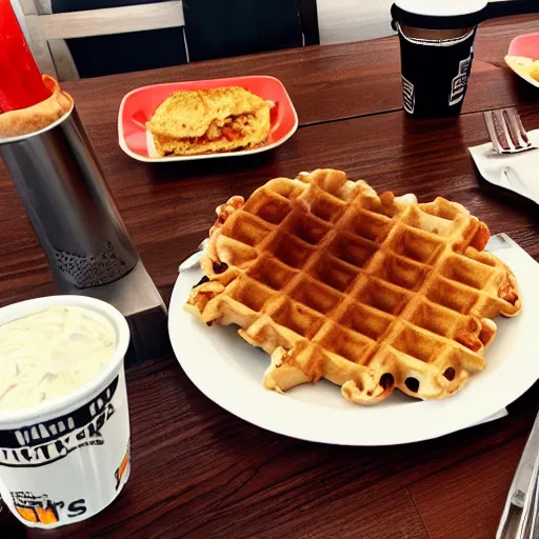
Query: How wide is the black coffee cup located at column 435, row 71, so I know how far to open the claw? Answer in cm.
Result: 7.3 centimeters
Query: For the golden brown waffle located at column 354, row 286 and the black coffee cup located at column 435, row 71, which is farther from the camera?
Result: The black coffee cup
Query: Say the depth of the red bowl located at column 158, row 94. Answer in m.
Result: 0.870 meters
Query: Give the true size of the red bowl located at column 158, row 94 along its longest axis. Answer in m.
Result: 0.157 meters
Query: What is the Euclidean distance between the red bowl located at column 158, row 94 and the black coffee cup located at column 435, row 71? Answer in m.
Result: 0.254 meters
